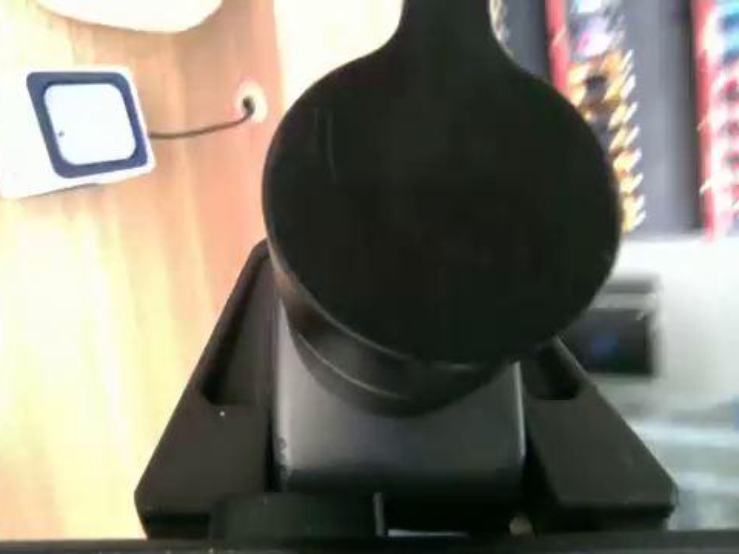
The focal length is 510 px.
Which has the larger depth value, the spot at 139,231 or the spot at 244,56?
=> the spot at 244,56
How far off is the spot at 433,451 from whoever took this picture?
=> 72 mm
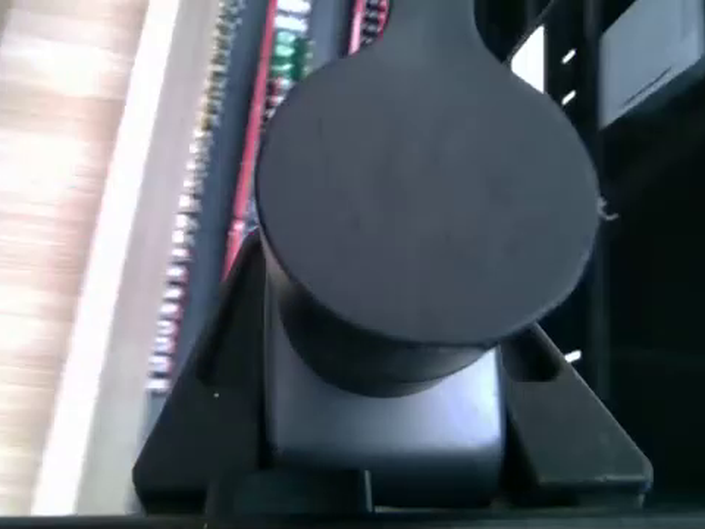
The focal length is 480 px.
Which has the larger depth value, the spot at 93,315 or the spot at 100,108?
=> the spot at 100,108
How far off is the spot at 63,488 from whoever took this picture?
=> 325 mm
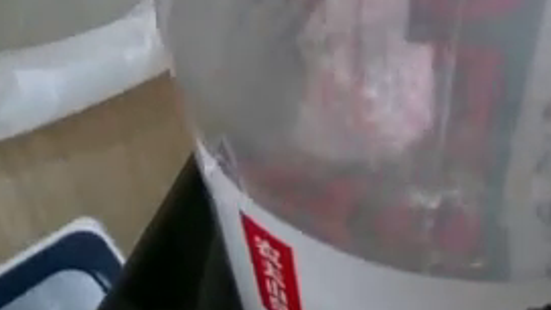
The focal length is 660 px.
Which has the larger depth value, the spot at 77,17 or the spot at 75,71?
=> the spot at 77,17
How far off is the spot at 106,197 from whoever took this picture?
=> 367 mm
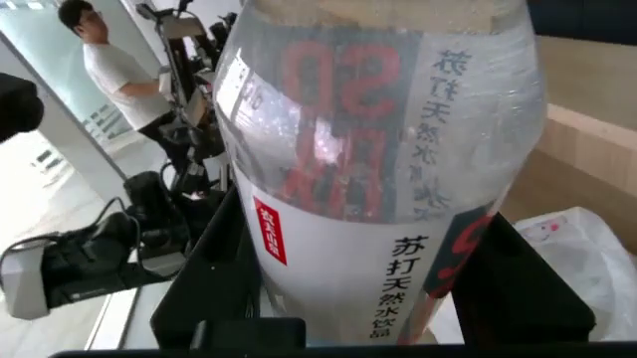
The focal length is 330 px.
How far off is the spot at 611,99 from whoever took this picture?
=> 463 mm
